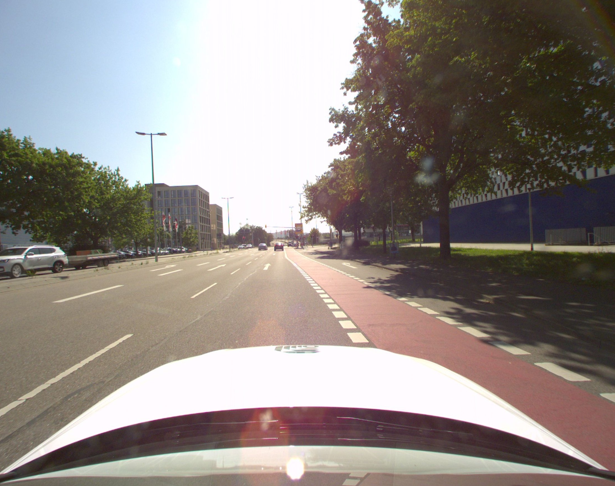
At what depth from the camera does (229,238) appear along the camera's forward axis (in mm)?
50247

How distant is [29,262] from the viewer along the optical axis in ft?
48.4

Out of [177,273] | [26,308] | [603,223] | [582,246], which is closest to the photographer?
[26,308]

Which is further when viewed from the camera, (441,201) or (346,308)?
(441,201)

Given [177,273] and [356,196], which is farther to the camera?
[356,196]

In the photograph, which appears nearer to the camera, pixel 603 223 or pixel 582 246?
pixel 582 246

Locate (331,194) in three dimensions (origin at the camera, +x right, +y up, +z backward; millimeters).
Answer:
(2584, 5456, -30900)

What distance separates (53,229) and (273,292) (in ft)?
109

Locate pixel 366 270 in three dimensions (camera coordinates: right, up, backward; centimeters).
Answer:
(315, -146, -1480)

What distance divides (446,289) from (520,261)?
8760mm

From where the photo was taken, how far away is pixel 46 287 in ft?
30.8

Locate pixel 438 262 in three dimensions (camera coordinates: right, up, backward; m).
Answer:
(7.56, -1.15, -16.15)

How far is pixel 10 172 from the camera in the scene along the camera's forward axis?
18522mm

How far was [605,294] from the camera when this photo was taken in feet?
21.8

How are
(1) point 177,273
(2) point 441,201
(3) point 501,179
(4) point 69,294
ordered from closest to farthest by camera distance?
(4) point 69,294 → (1) point 177,273 → (2) point 441,201 → (3) point 501,179

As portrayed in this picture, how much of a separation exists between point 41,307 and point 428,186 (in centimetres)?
1931

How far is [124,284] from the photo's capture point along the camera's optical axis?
10.2 m

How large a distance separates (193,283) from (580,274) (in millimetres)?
13595

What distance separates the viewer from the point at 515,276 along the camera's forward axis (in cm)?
1038

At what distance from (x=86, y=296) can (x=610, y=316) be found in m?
12.3

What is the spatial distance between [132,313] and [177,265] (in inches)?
561

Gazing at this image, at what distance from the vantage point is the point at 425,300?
7.18m

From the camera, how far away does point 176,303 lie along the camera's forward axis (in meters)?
6.89
